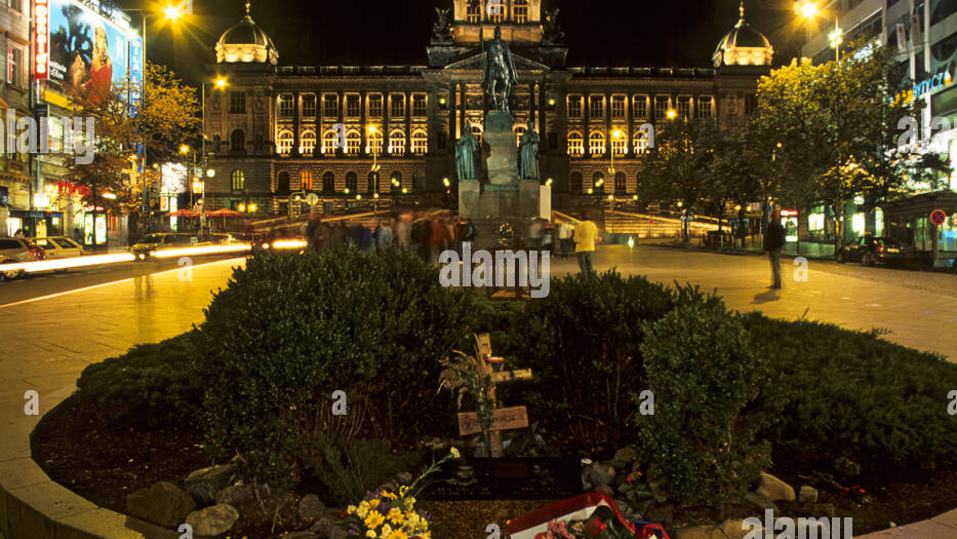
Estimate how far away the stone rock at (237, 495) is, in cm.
444.5
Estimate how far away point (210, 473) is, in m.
4.684
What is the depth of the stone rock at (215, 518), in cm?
405.1
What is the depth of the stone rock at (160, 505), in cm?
414.8
